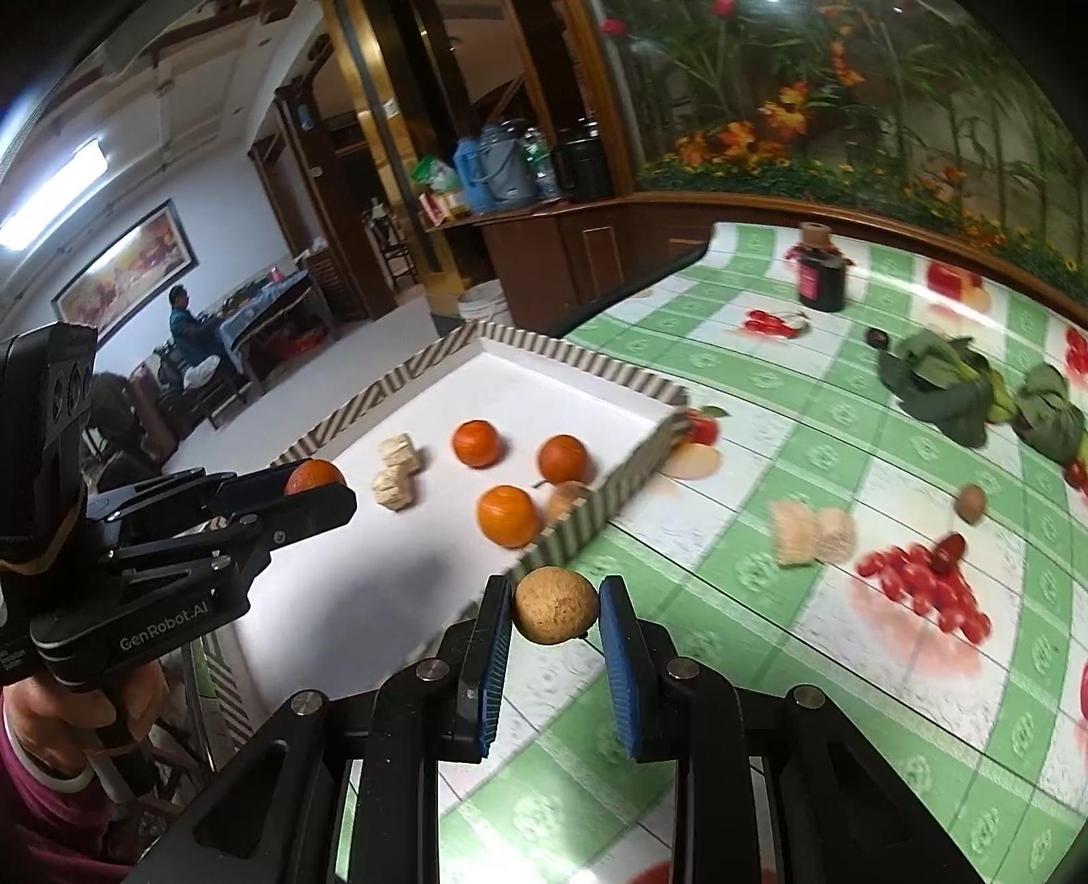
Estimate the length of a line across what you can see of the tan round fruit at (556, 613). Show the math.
True size ≈ 2.2 cm
Endpoints: (554, 566), (558, 644)
Size in pixels = √((558 − 554)² + (644 − 566)²) = 78 px
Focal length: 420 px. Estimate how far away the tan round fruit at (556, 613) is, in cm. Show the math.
Depth = focal length × true size / size in pixels = 420 × 2.2 / 78 = 11.8 cm
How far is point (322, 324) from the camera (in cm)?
333.5
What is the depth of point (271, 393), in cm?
287.6
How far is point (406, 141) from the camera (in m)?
1.373
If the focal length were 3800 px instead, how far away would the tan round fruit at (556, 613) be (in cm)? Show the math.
Depth = focal length × true size / size in pixels = 3800 × 2.2 / 78 = 107.2 cm
